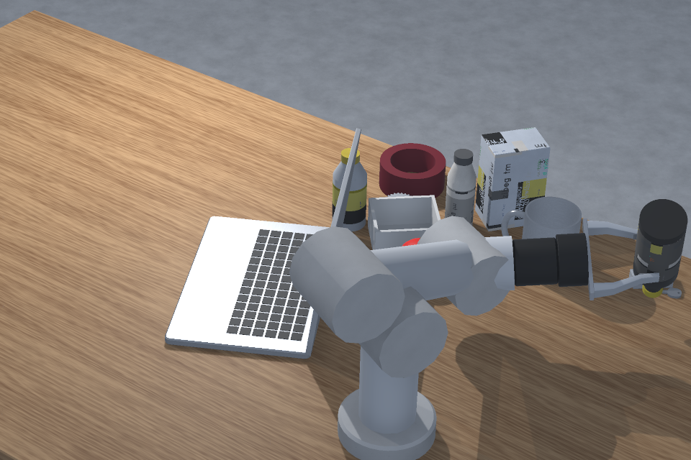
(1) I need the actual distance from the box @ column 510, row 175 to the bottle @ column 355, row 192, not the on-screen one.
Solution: Roughly 0.25 m
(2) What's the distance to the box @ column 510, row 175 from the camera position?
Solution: Roughly 2.37 m
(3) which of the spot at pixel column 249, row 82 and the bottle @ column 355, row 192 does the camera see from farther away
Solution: The spot at pixel column 249, row 82
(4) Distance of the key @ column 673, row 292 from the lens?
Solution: Roughly 2.29 m
